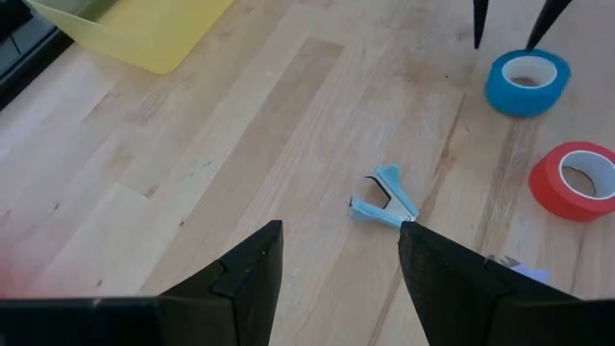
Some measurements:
1. From the tips of the fingers, how far is it to the roll seen at (583, 157)? Measure in meters.
0.252 m.
